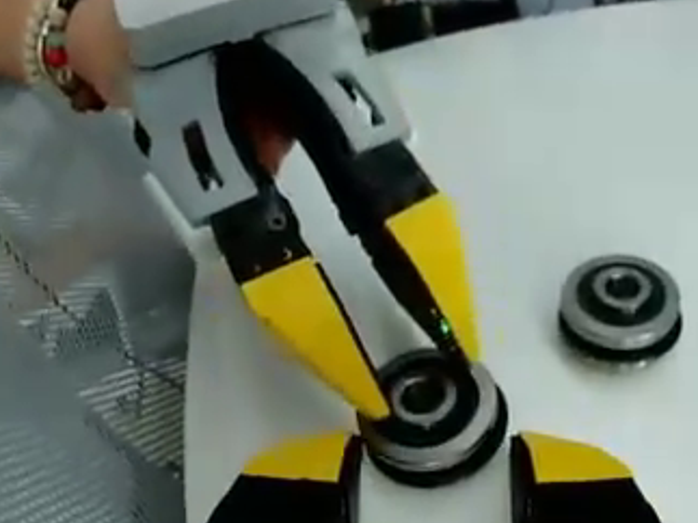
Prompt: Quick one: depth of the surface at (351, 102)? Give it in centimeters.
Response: 13.4 centimeters or so.

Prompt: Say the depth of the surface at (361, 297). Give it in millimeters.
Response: Maybe 197 millimeters.

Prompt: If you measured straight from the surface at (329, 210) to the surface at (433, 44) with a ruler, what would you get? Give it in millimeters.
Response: I get 414 millimeters.

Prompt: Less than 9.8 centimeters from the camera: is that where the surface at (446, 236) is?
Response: no

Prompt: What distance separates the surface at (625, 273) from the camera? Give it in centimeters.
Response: 13.2 centimeters from the camera.

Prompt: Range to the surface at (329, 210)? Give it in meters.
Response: 0.266 meters from the camera.

